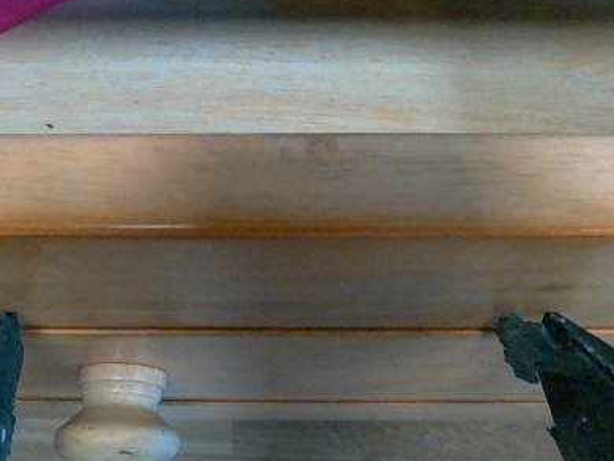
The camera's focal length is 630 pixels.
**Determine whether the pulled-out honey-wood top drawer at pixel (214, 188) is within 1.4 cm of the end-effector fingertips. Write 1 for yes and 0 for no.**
0

